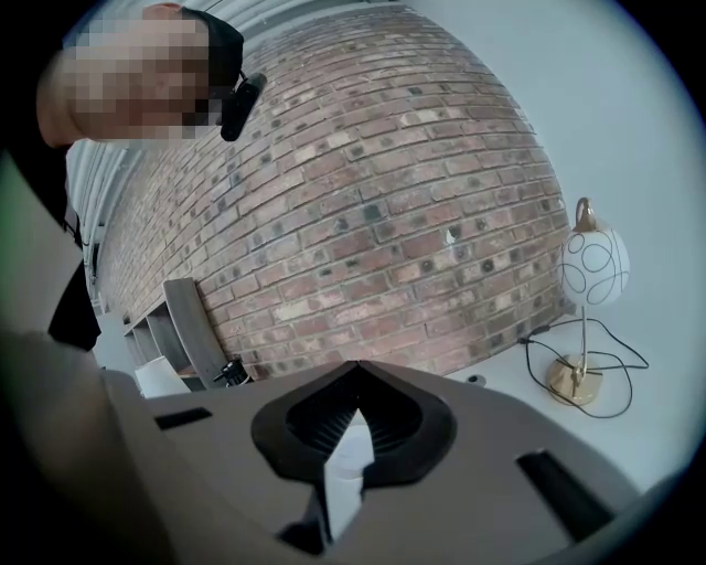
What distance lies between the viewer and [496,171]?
0.347 m

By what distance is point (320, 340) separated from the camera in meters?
0.469

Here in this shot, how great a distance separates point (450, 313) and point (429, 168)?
395 millimetres

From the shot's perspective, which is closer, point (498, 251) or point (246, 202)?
point (498, 251)

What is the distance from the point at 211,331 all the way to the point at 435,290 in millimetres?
770

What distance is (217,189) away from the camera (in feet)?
1.435

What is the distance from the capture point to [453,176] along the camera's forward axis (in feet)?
1.204

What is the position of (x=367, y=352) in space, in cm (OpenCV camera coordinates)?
(3.1, 20.7, 45.9)

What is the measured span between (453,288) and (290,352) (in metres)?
0.518

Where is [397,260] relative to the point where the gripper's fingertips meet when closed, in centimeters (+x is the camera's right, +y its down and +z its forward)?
(11.0, -10.3, 30.9)

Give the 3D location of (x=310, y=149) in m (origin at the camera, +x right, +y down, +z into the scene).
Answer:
(-0.131, -0.371, 0.393)

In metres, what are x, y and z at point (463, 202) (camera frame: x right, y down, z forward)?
(0.282, -0.207, 0.375)

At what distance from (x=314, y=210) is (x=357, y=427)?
604 mm

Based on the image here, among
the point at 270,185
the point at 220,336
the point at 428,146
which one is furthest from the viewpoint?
the point at 220,336

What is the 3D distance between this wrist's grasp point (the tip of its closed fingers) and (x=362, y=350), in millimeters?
384

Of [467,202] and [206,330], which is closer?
[467,202]

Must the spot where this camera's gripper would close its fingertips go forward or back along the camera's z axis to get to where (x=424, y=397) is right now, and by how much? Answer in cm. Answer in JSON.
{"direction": "back", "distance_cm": 4.7}

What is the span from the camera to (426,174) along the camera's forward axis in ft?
1.231

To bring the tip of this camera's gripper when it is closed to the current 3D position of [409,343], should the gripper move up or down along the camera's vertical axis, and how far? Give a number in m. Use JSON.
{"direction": "down", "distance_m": 0.125}

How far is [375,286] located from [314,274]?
165 mm

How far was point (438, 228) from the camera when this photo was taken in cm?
39.3

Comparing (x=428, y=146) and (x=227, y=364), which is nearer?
(x=428, y=146)

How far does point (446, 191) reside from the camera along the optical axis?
376mm

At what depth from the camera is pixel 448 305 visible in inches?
16.46

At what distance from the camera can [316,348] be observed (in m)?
0.475

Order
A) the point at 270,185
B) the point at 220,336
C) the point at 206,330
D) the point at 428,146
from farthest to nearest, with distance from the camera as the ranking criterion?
1. the point at 220,336
2. the point at 206,330
3. the point at 270,185
4. the point at 428,146

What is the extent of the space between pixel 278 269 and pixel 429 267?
1.352 feet
